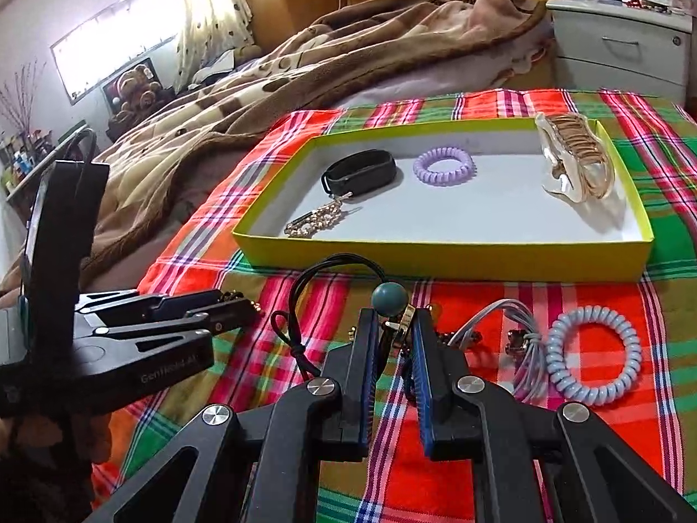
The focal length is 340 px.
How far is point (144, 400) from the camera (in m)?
0.170
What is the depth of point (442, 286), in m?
0.196
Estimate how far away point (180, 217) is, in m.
0.485
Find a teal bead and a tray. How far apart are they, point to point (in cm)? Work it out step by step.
Teal bead: pixel (388, 298), depth ≈ 11.8 cm
Tray: pixel (496, 225), depth ≈ 22.3 cm
Offset in the image plane ≈ 7.7 cm
Depth offset = 22.3 − 11.8 = 10.5 cm
Total distance = √(offset in the image plane² + depth offset²) = √(7.7² + 10.5²) = 13.0 cm
